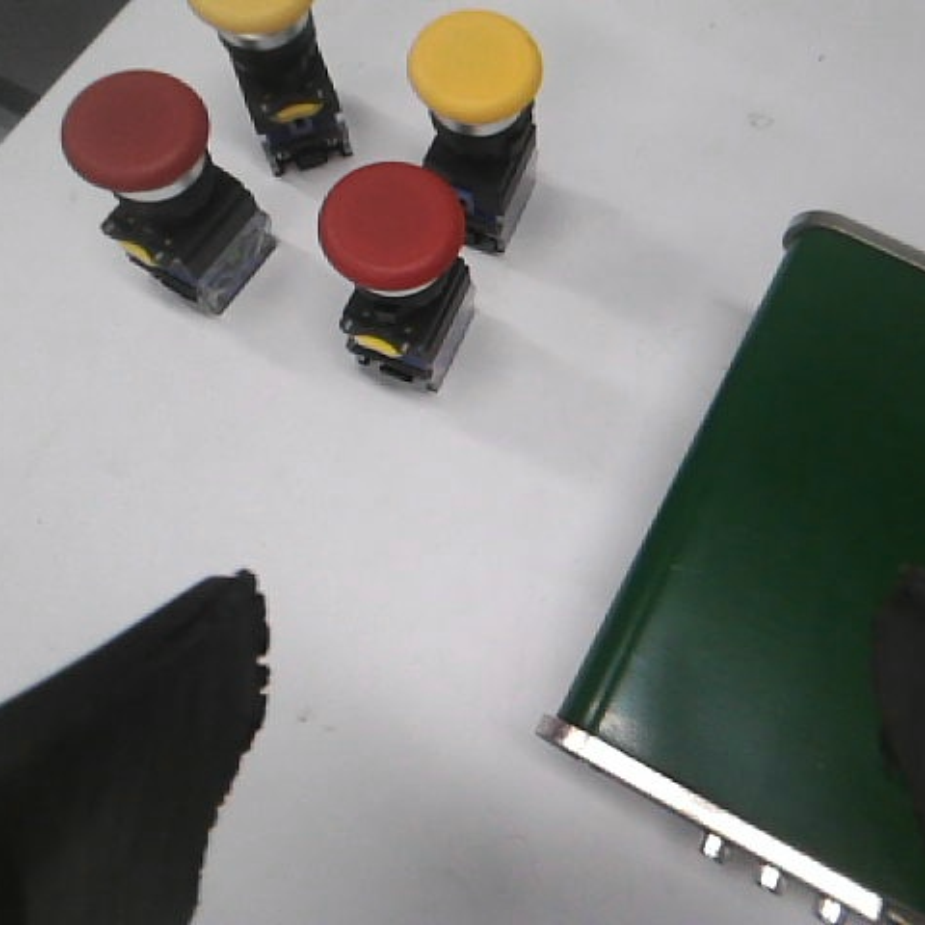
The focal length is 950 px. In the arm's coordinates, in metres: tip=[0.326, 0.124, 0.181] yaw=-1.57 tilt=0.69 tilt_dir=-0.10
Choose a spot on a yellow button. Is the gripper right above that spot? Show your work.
Yellow button: at (473, 62)
Where the gripper would land: (502, 720)
Gap right in the image ≈ -0.021 m
Gap up in the image ≈ 0.174 m
Image right, in the arm's axes = (cos(yaw), sin(yaw)) = (cos(-1.57), sin(-1.57)) = (0.001, -1.000)
Image up, in the arm's axes = (-sin(yaw), cos(yaw)) = (1.000, 0.001)
Move = gap right × image right + gap up × image up = -0.021 × (0.001, -1.000) + 0.174 × (1.000, 0.001) = (0.174, 0.021) m
Goal = tip + move = (0.326, 0.124) + (0.174, 0.021) = (0.500, 0.145) m
Distance to move = √(0.174² + 0.021²) = 0.175 m
Lined up (within 0.02 m)? 0.175 ≥ 0.02, so no
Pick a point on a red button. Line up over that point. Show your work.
Red button: at (392, 216)
Where the gripper would land: (502, 720)
Gap right in the image ≈ -0.039 m
Gap up in the image ≈ 0.123 m
Image right, in the arm's axes = (cos(yaw), sin(yaw)) = (cos(-1.57), sin(-1.57)) = (0.001, -1.000)
Image up, in the arm's axes = (-sin(yaw), cos(yaw)) = (1.000, 0.001)
Move = gap right × image right + gap up × image up = -0.039 × (0.001, -1.000) + 0.123 × (1.000, 0.001) = (0.123, 0.039) m
Goal = tip + move = (0.326, 0.124) + (0.123, 0.039) = (0.449, 0.163) m
Distance to move = √(0.123² + 0.039²) = 0.129 m
Lined up before moving (within 0.02 m)? 0.129 ≥ 0.02, so no
